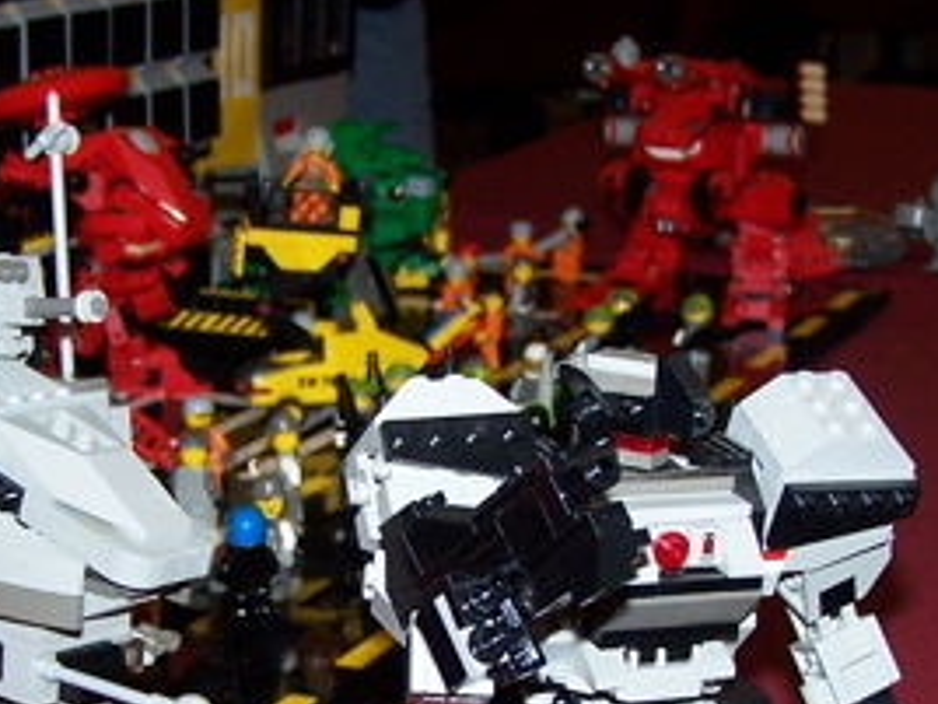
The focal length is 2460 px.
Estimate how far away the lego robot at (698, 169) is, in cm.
139.1
